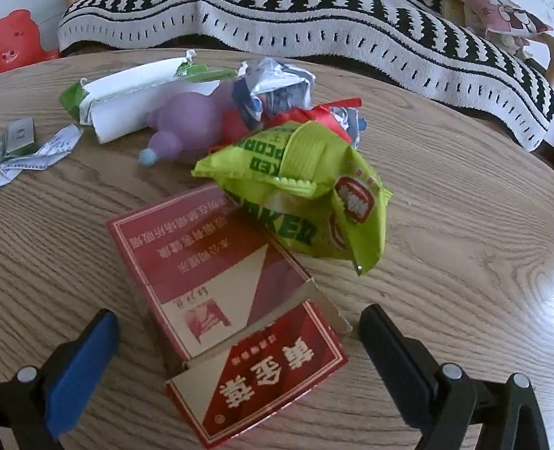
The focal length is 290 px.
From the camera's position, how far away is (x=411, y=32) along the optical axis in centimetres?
52.9

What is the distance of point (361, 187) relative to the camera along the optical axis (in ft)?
0.31

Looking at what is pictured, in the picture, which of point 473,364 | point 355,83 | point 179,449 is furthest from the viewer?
point 355,83

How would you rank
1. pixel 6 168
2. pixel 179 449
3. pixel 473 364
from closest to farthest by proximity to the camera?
pixel 179 449 → pixel 473 364 → pixel 6 168

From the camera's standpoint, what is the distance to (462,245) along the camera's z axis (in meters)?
0.15

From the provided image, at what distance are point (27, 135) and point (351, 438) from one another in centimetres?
29.4

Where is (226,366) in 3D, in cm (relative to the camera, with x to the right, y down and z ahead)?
(-1.5, 4.4, 8.1)

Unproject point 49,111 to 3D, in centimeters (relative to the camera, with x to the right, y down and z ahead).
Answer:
(-22.2, -11.7, 20.7)

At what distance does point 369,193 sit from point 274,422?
0.09 metres

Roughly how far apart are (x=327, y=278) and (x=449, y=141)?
7.32 inches

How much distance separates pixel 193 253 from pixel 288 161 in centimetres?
4.8

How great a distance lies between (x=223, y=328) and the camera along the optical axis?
8.9 cm

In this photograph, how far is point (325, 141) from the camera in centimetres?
10.1

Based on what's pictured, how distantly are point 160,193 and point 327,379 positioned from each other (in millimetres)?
127

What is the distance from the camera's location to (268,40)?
62.8 centimetres

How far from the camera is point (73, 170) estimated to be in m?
0.16

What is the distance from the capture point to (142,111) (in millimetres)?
166

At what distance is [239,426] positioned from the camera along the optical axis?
7.2 centimetres

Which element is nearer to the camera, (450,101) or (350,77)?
(350,77)

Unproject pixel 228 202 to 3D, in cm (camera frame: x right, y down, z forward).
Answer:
(-2.0, -1.0, 12.1)

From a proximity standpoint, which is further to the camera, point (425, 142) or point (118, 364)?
point (425, 142)

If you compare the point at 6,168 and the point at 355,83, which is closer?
the point at 6,168

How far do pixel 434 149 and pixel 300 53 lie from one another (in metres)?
0.57
